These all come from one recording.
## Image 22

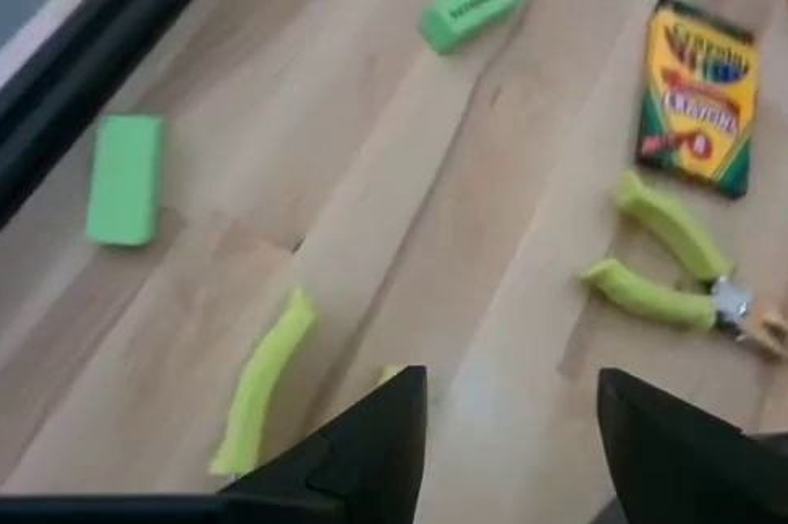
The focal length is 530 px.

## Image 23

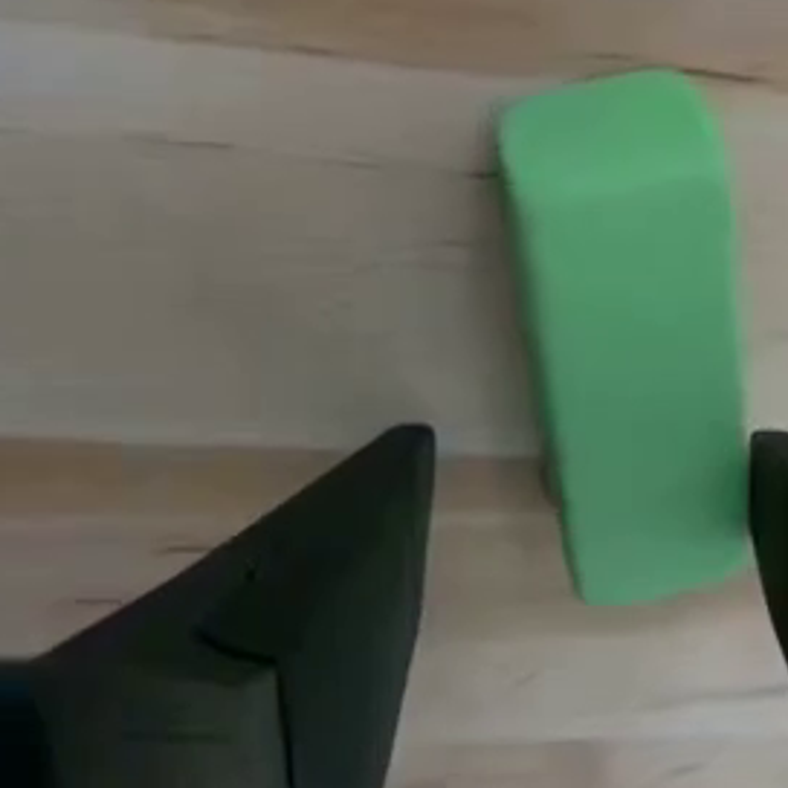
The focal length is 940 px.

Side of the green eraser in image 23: right.
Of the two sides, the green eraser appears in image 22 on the left.
